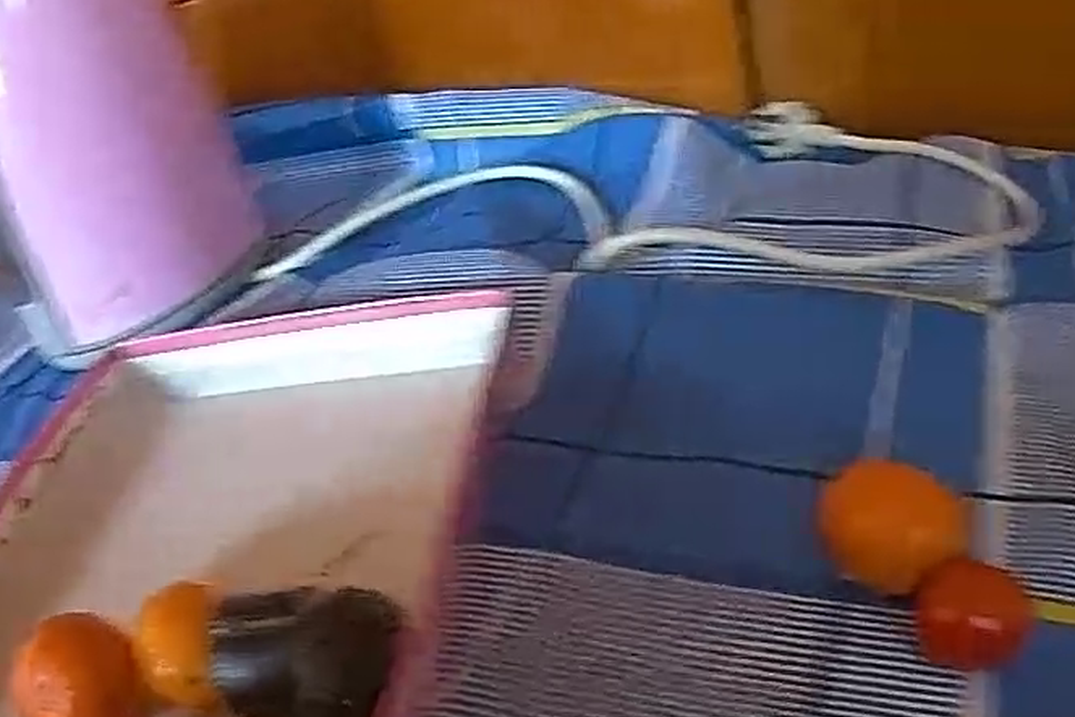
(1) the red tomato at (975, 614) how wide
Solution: The red tomato at (975, 614): about 0.030 m.
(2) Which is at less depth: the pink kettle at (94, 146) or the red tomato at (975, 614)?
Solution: That would be the red tomato.
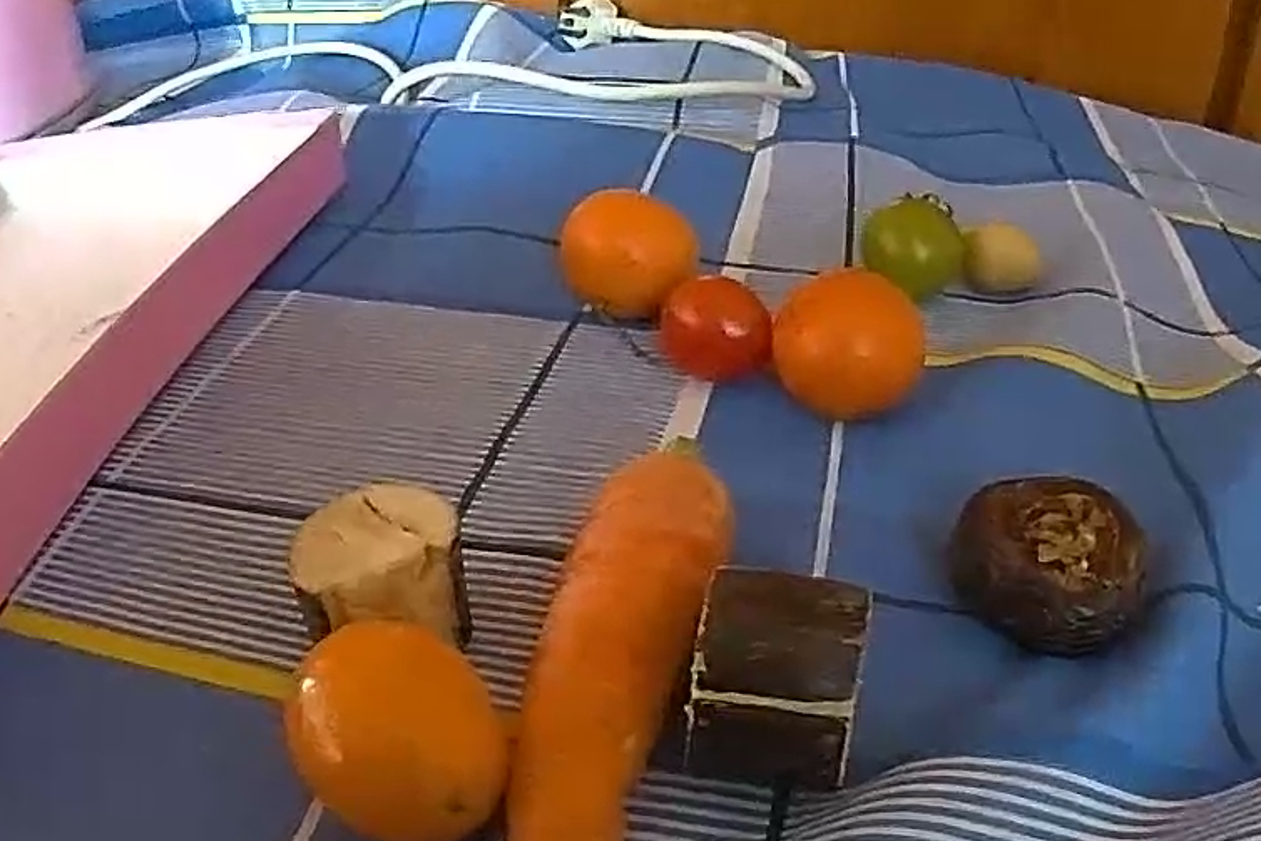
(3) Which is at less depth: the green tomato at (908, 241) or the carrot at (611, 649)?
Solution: That would be the carrot.
